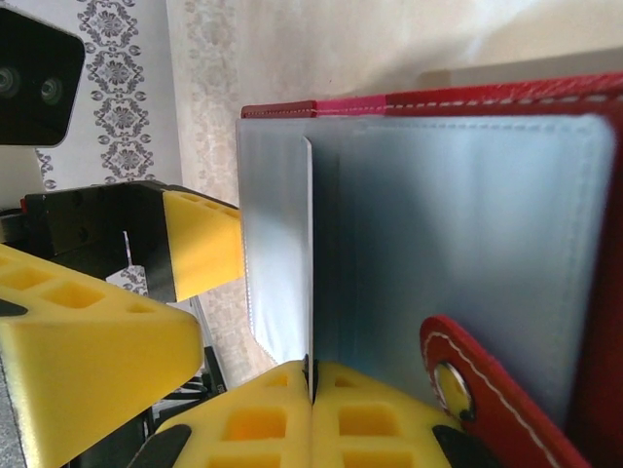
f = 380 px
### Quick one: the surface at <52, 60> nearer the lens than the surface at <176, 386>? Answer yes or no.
no

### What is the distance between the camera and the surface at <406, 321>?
79 millimetres

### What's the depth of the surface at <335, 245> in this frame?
100 millimetres

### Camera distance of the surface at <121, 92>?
531 millimetres

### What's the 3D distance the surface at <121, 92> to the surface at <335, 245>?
551 millimetres

